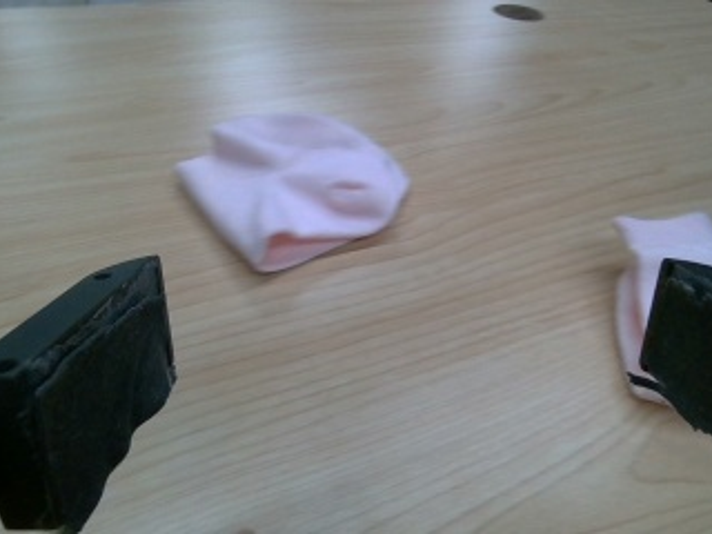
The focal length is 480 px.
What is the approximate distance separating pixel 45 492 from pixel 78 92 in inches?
11.77

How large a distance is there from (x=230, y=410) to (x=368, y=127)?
0.620 feet

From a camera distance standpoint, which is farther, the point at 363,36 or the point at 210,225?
the point at 363,36

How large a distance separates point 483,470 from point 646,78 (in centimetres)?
35.5

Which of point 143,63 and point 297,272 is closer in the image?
point 297,272

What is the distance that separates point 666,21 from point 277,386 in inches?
21.42

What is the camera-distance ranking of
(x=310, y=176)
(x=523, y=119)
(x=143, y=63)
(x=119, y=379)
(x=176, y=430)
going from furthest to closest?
(x=143, y=63)
(x=523, y=119)
(x=310, y=176)
(x=176, y=430)
(x=119, y=379)

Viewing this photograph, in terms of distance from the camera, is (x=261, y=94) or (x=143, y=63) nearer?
(x=261, y=94)

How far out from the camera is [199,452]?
0.462 feet

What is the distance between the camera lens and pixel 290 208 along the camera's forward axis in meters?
0.205

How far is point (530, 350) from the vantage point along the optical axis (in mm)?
175

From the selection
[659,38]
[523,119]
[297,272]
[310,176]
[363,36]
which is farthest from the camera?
[659,38]

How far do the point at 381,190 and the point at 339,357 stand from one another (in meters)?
0.080

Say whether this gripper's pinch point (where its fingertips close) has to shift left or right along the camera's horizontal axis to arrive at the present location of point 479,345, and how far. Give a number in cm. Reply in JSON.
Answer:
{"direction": "right", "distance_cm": 3.5}

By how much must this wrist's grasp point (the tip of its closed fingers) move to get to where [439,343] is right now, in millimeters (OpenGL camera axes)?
(20, -20, -61)

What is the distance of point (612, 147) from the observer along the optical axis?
0.935ft

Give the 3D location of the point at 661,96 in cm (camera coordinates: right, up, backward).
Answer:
(22.0, 12.2, -34.4)

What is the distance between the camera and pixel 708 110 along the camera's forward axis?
333 mm

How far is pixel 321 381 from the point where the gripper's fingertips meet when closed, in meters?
0.060

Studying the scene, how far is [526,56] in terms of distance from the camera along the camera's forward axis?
0.383m

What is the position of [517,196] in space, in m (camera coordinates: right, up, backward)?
(0.081, 0.035, -0.243)

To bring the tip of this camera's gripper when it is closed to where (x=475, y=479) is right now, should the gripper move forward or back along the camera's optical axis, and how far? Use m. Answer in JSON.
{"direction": "forward", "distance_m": 0.027}

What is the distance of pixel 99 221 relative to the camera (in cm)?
21.0

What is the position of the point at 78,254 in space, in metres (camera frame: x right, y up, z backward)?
(-0.112, 0.005, -0.195)

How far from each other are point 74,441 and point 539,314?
0.542 feet

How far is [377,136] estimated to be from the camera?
0.909 ft

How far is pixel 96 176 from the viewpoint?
0.762 feet
